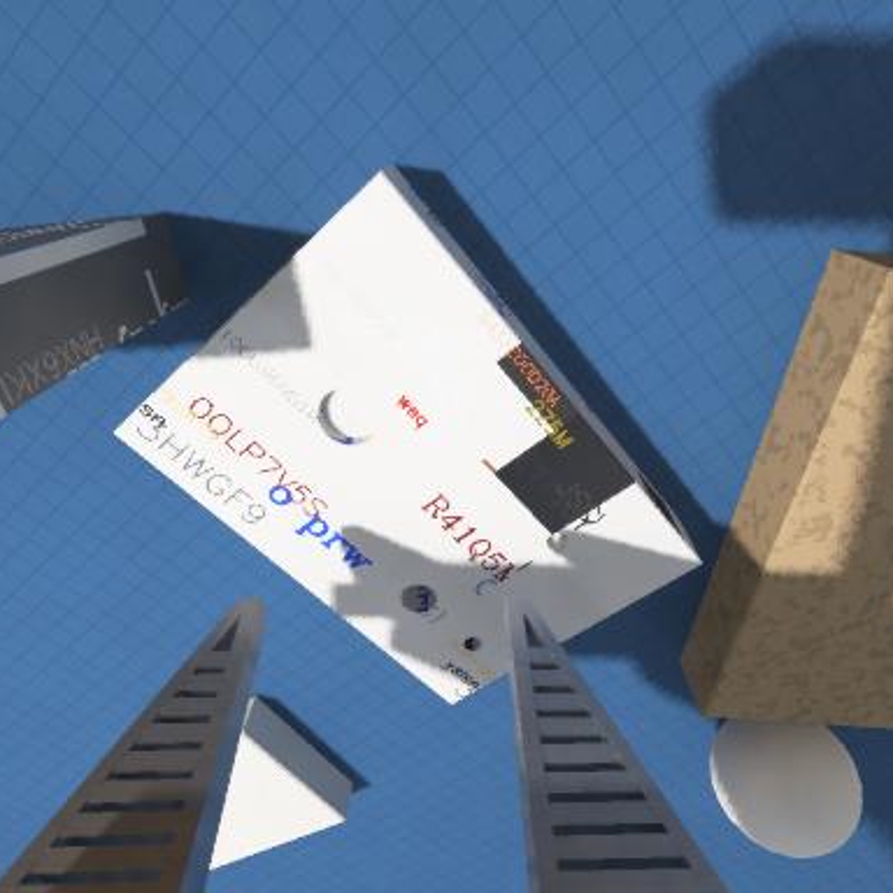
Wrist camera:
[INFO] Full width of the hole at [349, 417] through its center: 14 mm
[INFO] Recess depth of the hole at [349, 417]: 4 mm
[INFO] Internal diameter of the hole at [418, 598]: 10 mm
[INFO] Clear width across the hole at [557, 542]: 5 mm
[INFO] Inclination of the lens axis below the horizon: 62°
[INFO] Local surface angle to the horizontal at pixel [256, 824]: 0°
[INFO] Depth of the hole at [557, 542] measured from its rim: 4 mm
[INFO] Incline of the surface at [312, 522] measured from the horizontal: 0°
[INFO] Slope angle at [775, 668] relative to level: 0°
